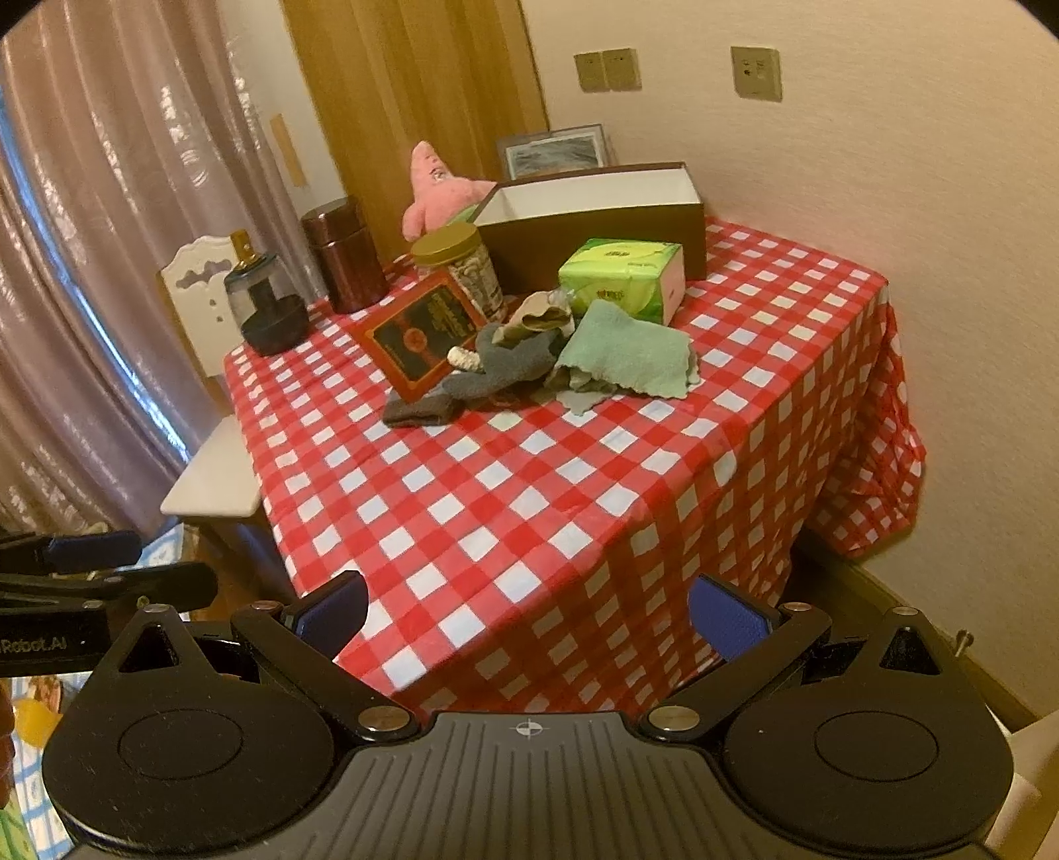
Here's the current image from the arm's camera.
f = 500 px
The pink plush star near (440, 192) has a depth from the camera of 0.811 m.
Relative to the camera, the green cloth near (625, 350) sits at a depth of 0.491 m.
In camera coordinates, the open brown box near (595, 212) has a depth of 0.593 m.
